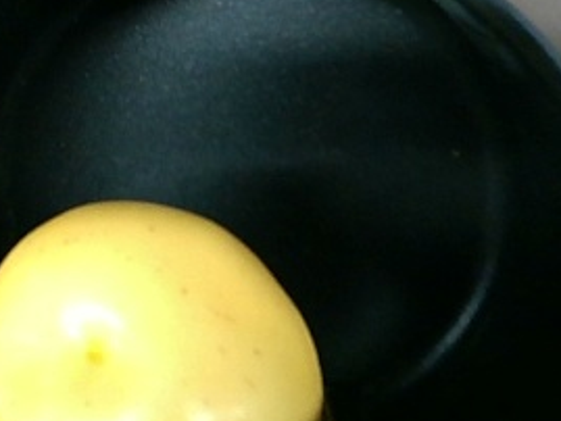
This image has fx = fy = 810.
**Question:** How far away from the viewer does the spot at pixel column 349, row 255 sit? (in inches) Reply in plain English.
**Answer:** I'd estimate 9.4 inches.

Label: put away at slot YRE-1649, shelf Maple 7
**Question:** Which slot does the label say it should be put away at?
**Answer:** YRE-1649

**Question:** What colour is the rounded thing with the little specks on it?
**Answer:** Yellow

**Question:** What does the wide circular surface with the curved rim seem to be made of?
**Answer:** It looks like metal with a nonstick coating.

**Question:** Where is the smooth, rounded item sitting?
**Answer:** In a pan-like dish

